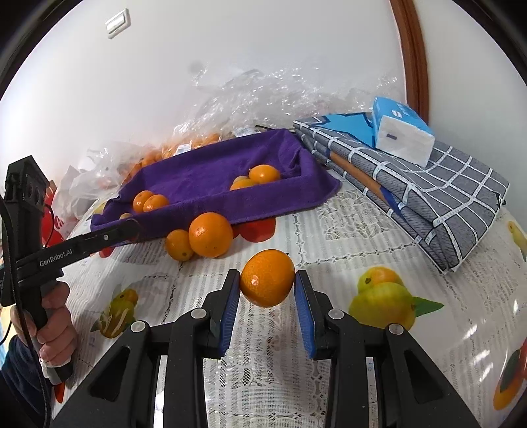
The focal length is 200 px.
Prompt: When you look at this photo, can you tell me which of the two, the folded grey checked cloth at column 428, row 184 or the small orange at column 268, row 277, is positioned farther away from the camera that took it?
Response: folded grey checked cloth

Prompt: How far apart are the fruit-printed tablecloth at column 329, row 230 and the folded grey checked cloth at column 428, row 184 in real space, point to point? Give it in cm. Digits only.
Response: 14.1

Prompt: Please tell me whether the tray at column 211, row 171 or the fruit-printed tablecloth at column 329, row 230 is farther from the camera.
Response: tray

Prompt: Let's figure out how wide the small orange at column 268, row 277 is. Give it in cm. Digits only.
Response: 3.0

Prompt: Camera-to-kumquat at column 178, row 245 range? Give it in cm. Digits only.
Response: 18.7

Prompt: Report the depth value at the tissue pack at column 402, row 132. Give it in cm. Digits only.
Response: 21.1

